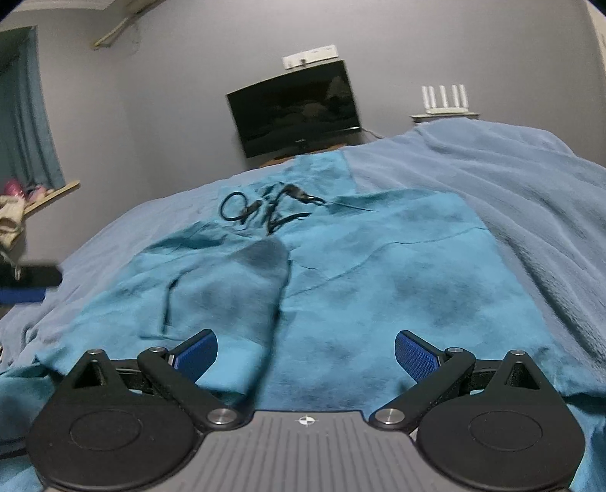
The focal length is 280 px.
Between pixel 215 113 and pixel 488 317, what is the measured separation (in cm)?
222.7

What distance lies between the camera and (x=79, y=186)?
5.693ft

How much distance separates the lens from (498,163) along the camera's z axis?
17.87 inches

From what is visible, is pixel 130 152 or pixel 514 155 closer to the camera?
pixel 514 155

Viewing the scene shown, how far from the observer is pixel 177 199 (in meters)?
1.007

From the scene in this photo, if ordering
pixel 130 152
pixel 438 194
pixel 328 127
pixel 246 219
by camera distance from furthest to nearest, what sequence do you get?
pixel 130 152
pixel 328 127
pixel 246 219
pixel 438 194

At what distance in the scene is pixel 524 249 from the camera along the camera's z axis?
0.803ft

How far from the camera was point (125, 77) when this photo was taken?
1946mm

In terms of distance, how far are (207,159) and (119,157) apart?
841 millimetres

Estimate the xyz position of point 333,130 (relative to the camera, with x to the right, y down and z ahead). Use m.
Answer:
(0.188, -0.726, 1.725)

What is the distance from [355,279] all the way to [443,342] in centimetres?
12.0

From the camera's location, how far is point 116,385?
6.0 cm

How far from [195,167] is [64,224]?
1.166m

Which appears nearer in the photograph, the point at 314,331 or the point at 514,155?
the point at 314,331

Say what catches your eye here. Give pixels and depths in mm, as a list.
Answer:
- bed [534, 197]: 326 mm
- teal garment [400, 288]: 258 mm

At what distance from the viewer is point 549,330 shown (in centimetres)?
16.4

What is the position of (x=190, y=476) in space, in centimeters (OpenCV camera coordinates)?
(-2.1, 4.2, 3.8)

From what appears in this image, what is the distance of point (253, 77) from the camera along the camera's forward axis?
1801 mm
